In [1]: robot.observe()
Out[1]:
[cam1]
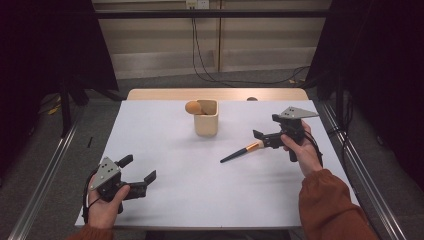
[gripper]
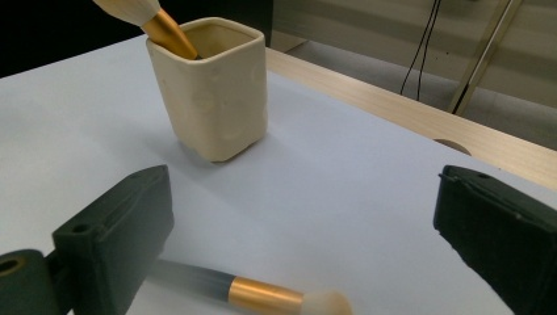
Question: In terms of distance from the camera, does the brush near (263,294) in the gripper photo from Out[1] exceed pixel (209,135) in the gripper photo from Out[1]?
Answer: No

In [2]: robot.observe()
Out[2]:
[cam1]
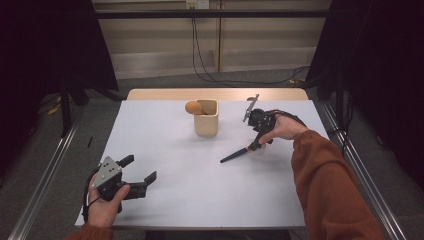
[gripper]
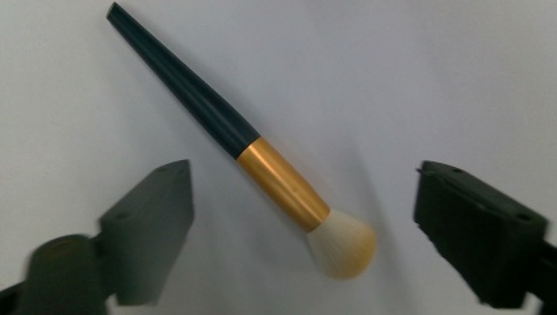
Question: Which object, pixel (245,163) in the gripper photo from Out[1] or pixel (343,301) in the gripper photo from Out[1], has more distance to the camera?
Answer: Pixel (245,163) in the gripper photo from Out[1]

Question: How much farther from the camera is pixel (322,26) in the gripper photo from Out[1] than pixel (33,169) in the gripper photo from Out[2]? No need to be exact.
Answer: 133 cm

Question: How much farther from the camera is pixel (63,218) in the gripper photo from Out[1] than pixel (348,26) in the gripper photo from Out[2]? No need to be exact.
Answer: 10 cm

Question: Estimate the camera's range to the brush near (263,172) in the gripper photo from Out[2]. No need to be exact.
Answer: 13 cm

